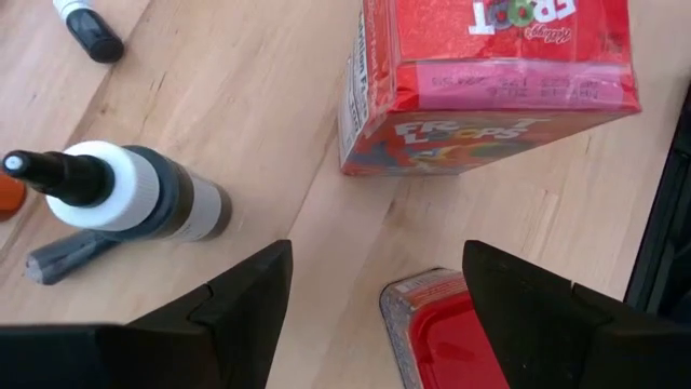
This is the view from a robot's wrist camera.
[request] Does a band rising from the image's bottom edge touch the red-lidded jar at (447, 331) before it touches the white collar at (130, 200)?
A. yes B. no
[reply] A
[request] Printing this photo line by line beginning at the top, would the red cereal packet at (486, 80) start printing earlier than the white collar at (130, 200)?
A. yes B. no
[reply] A
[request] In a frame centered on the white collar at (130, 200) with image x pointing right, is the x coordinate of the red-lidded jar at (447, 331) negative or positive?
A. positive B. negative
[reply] A
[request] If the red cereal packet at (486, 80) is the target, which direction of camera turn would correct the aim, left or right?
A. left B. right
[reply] B
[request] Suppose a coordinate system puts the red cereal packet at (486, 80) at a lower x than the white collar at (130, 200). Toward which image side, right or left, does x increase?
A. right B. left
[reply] B
